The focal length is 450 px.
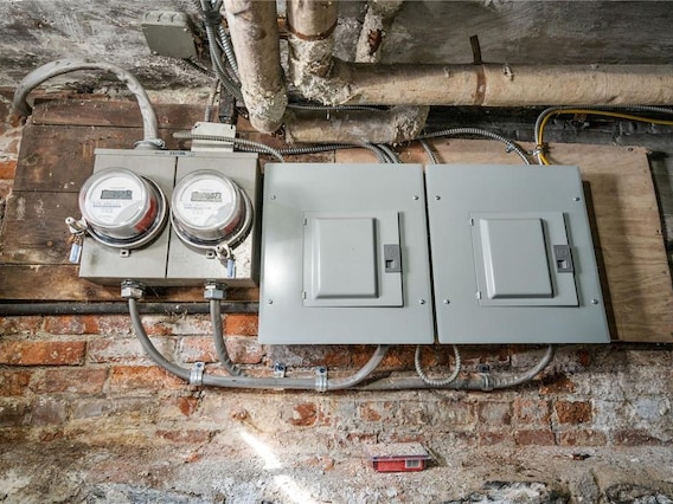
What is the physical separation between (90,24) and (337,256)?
33.9 inches

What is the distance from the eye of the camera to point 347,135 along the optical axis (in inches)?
48.6

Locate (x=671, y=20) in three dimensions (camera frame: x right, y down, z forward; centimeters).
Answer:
(82, -57, 112)

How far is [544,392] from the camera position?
1.18 metres

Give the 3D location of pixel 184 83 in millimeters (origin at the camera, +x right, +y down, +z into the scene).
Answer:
(-453, -503, 1333)

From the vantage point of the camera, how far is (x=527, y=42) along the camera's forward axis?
3.82ft

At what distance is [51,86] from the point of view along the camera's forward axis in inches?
51.8

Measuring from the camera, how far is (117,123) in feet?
4.22

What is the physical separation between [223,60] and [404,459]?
3.39 ft

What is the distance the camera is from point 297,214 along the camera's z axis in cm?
107

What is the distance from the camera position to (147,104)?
3.80 feet

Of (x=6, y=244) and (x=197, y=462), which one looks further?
(x=6, y=244)

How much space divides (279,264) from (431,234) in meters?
0.37

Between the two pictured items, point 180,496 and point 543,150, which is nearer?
point 180,496

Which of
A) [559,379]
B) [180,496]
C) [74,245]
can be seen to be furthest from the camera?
[559,379]

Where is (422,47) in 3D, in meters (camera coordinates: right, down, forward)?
(0.22, -0.53, 1.17)

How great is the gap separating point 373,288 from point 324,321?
0.43 feet

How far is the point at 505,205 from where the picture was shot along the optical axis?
110cm

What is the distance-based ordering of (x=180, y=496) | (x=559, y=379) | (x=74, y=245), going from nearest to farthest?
1. (x=180, y=496)
2. (x=74, y=245)
3. (x=559, y=379)

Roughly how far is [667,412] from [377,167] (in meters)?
0.99

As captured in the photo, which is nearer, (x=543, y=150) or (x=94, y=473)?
(x=94, y=473)

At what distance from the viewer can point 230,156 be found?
43.4 inches

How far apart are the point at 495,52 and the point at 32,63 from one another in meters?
1.27
